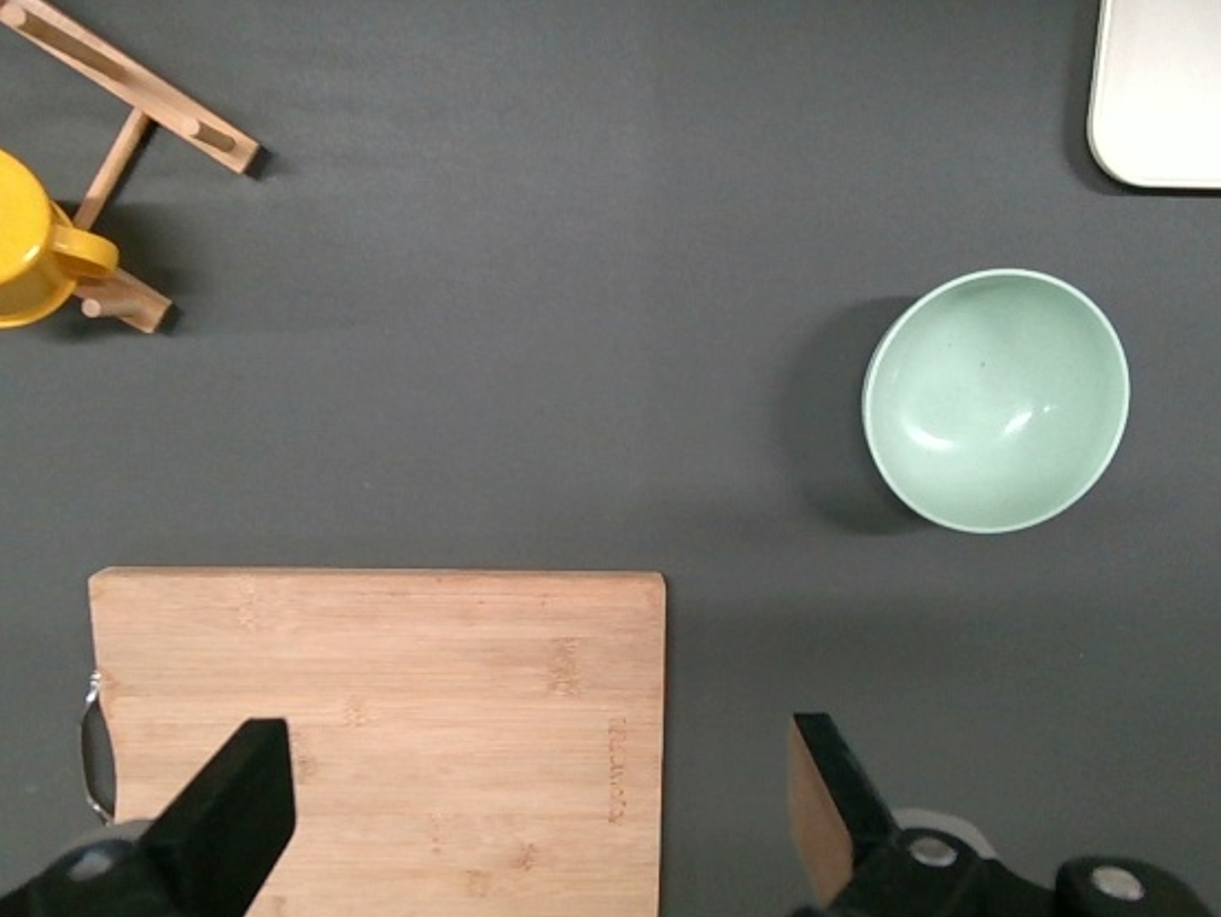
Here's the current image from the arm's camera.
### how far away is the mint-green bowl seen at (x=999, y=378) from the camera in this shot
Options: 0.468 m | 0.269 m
0.468 m

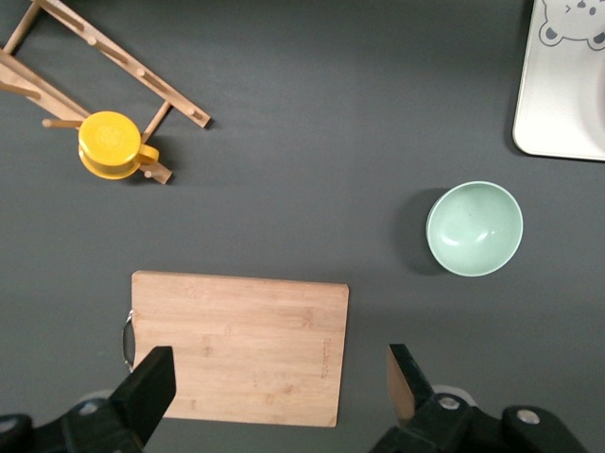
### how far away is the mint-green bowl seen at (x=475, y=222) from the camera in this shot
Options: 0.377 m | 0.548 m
0.548 m

